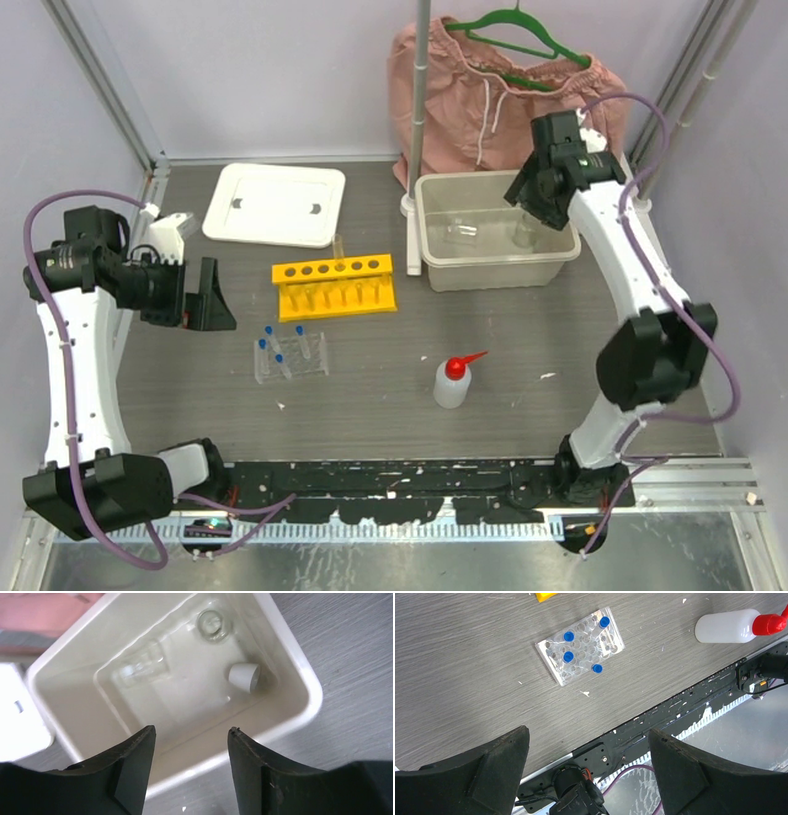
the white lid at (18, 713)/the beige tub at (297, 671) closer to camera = The beige tub
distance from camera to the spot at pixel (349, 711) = 12.1 in
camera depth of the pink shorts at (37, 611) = 9.2 in
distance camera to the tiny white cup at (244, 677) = 11.5 in
